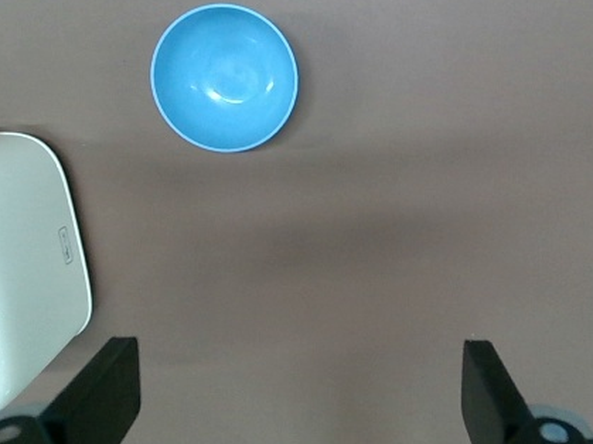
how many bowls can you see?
there's just one bowl.
What depth would a depth sensor at the camera report for the spot near (x=9, y=238)? Use a full sentence.
The spot near (x=9, y=238) has a depth from the camera of 0.46 m.
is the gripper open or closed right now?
it's open
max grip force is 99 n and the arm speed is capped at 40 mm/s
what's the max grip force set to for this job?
99 n
distance left right from fingers to the spot near (x=9, y=238)? Use a full sentence.
The sideways correction needed to align the end effector with the spot near (x=9, y=238) is 0.27 m to the left.
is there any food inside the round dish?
no, it's empty
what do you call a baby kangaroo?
a joey
